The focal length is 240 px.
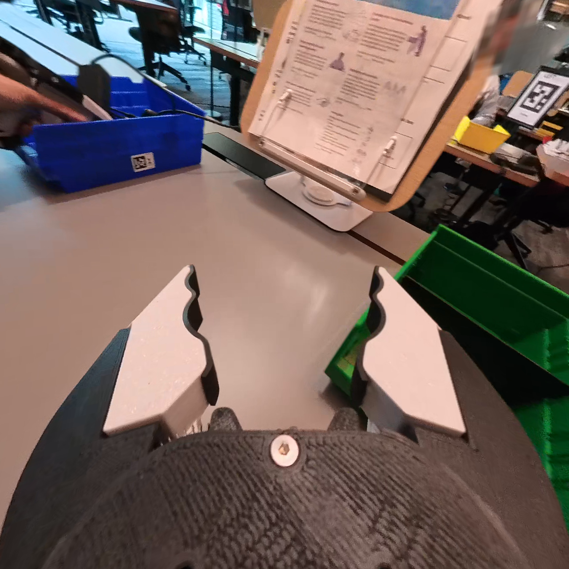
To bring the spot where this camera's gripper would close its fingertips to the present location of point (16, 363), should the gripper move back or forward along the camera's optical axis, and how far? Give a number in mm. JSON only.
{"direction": "forward", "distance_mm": 70}

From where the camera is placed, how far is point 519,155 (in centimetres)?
139.3

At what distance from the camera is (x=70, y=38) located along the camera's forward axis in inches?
36.04

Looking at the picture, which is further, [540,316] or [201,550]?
[540,316]

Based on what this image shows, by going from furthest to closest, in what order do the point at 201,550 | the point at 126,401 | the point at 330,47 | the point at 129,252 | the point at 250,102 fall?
1. the point at 250,102
2. the point at 330,47
3. the point at 129,252
4. the point at 126,401
5. the point at 201,550

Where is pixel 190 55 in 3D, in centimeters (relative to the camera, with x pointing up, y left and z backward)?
(446.2, 183.6, -465.8)

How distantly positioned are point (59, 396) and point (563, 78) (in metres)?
2.803

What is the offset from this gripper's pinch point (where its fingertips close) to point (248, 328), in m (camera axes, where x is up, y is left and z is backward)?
(-0.070, 0.045, -0.147)

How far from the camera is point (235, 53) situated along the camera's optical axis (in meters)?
1.677

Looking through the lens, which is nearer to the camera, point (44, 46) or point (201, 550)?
point (201, 550)

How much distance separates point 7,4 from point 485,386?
6.741 ft

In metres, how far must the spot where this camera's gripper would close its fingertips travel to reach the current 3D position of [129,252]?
0.288

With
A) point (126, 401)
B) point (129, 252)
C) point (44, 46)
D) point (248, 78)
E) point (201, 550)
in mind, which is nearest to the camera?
point (201, 550)

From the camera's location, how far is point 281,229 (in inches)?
17.73

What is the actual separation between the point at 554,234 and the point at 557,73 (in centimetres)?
186.7

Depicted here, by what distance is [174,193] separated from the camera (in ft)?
1.480

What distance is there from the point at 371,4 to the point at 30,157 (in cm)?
53.9

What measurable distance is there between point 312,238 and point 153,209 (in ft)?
0.928

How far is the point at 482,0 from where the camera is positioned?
0.302 m

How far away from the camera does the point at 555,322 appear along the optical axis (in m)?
0.331

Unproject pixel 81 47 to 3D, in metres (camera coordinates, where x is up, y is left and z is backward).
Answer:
(0.860, 0.737, -0.867)

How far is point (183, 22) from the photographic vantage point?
3441mm

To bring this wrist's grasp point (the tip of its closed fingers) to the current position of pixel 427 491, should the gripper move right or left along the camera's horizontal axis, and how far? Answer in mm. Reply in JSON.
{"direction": "right", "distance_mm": 27}

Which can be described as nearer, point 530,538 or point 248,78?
point 530,538

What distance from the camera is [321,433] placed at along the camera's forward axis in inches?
2.07

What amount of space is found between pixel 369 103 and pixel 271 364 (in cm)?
40.8

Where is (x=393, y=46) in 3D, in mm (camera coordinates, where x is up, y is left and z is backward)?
(343, -156, -343)
